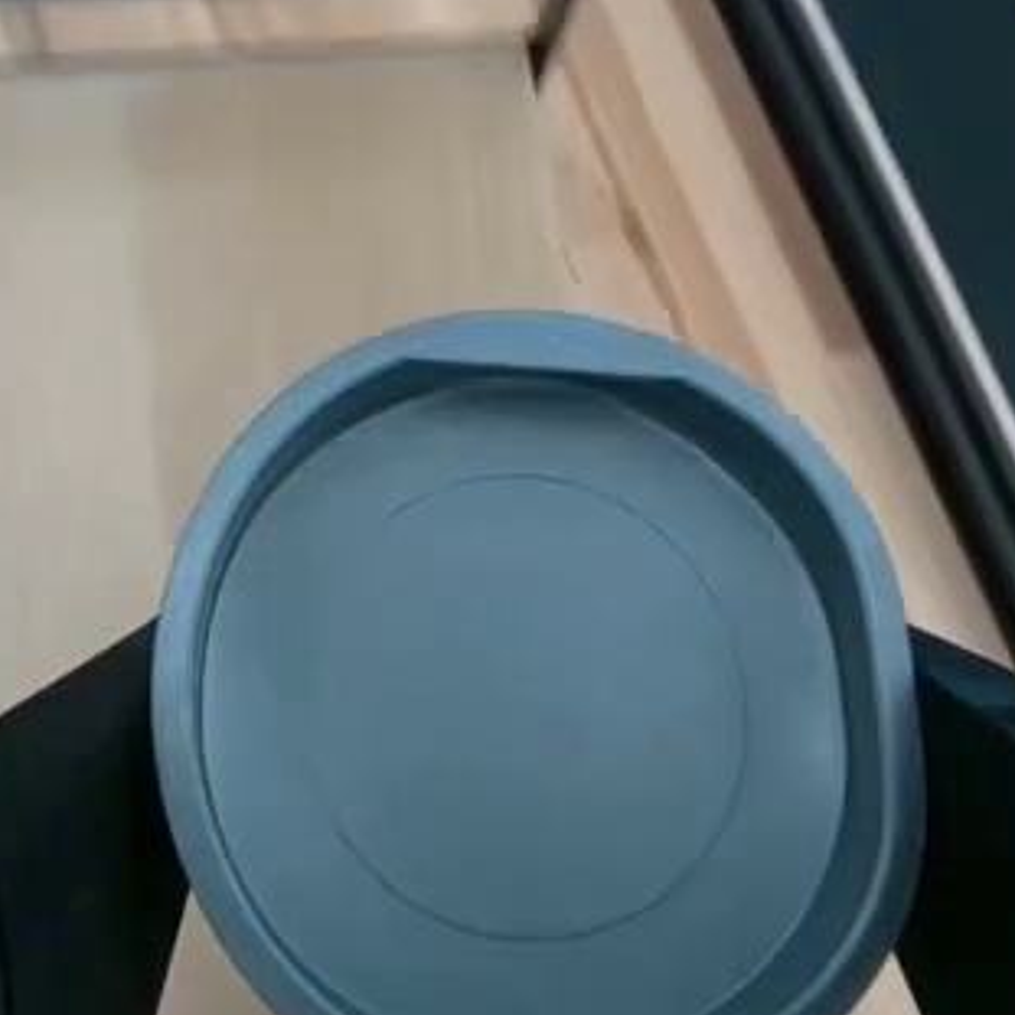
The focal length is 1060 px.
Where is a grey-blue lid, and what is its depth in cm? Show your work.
Pixel: (540, 732)
Edges: (155, 675), (908, 675)
Size in the image = 908 − 155 = 753 px
True size ≈ 6.1 cm
Distance = focal length × true size ÷ size in the image = 1060 × 6.1 ÷ 753 = 8.6 cm
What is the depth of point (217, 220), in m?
0.20
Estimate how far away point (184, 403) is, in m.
0.19
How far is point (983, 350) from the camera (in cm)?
37.4
